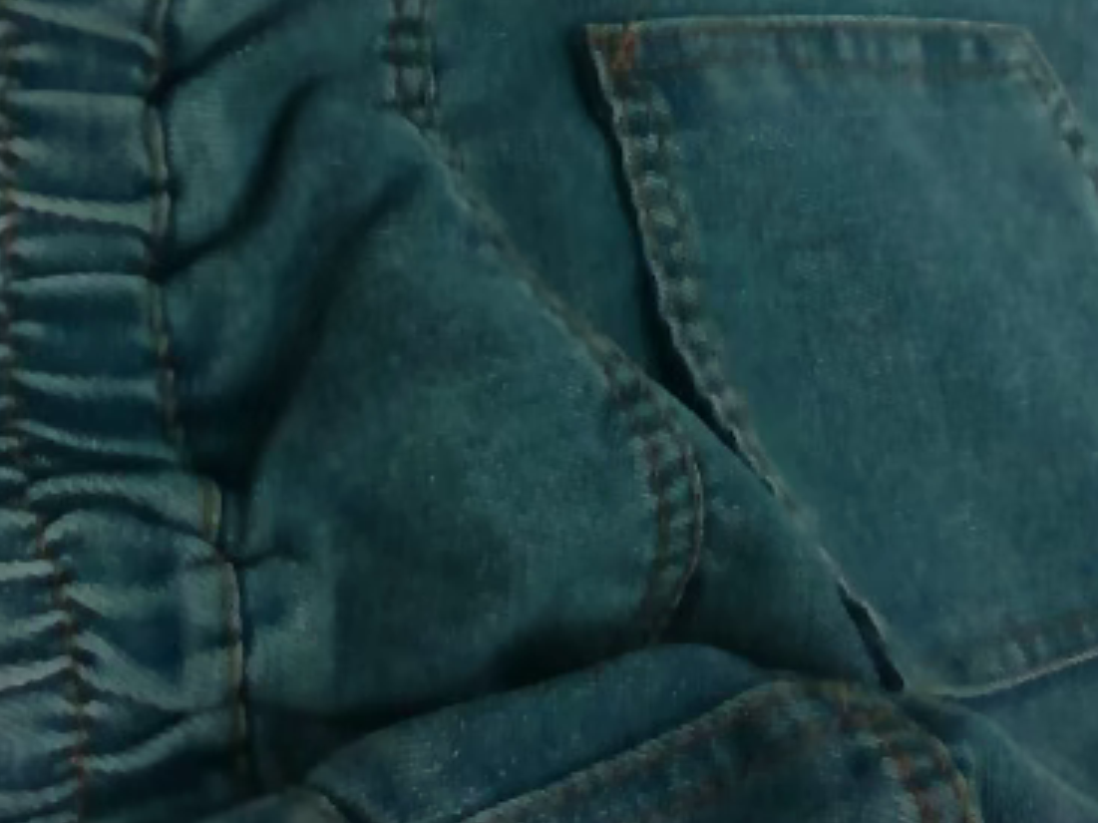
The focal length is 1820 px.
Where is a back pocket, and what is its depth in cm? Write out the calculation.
Position in the image: (922, 312)
Endpoints: (841, 20), (1044, 671)
Size in pixels = sqrt((1044 - 841)^2 + (671 - 20)^2) = 682 px
True size ≈ 11.2 cm
Depth = focal length * true size / size in pixels = 1820 * 11.2 / 682 = 29.9 cm
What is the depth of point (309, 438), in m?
0.225
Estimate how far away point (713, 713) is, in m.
0.233
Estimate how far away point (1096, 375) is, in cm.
31.7
